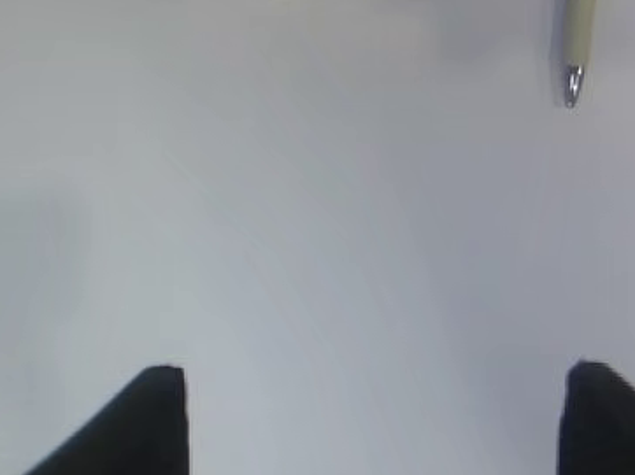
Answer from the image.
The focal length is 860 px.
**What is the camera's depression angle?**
86 deg

